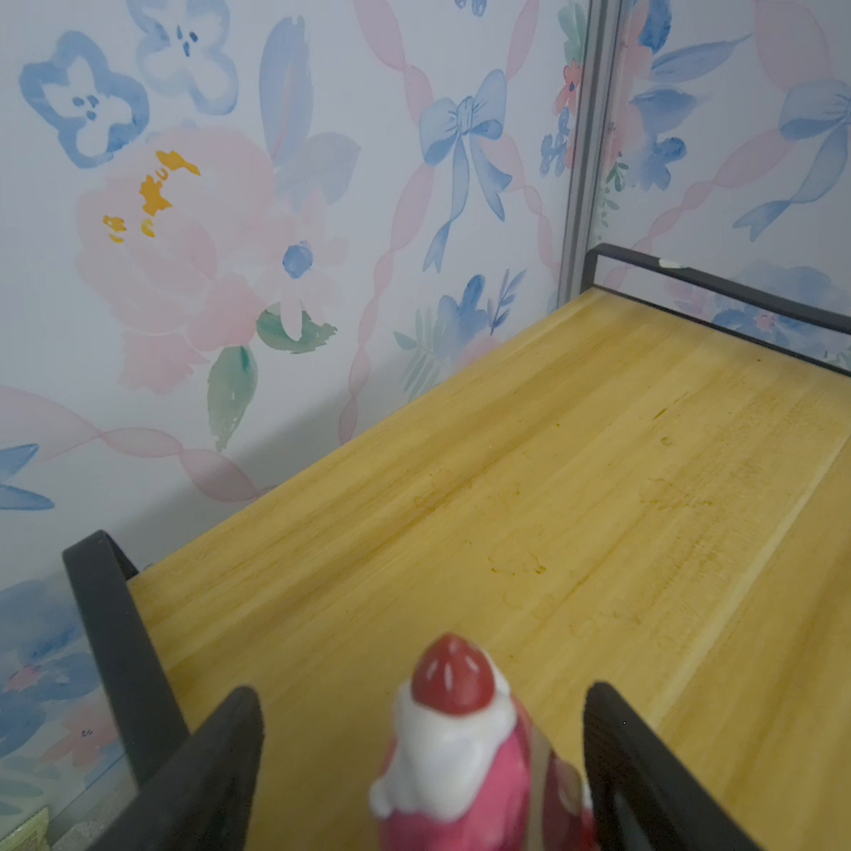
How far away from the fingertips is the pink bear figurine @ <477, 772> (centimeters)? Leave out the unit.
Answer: 2.6
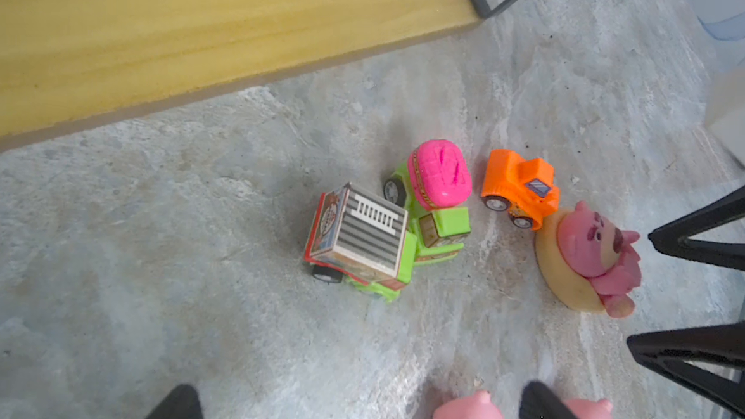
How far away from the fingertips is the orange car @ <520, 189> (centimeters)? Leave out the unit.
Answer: 16.6
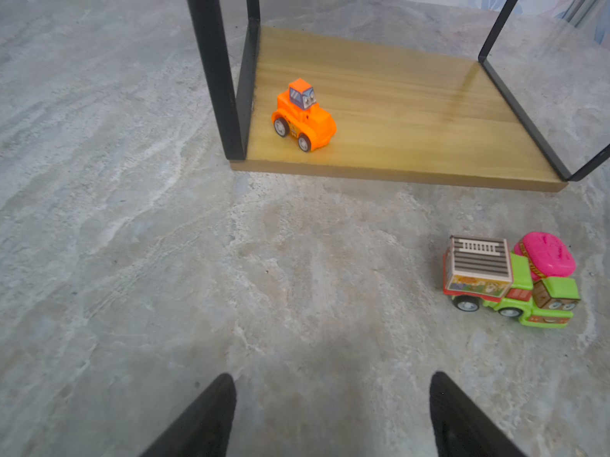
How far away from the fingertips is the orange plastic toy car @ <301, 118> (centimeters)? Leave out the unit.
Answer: 16.1
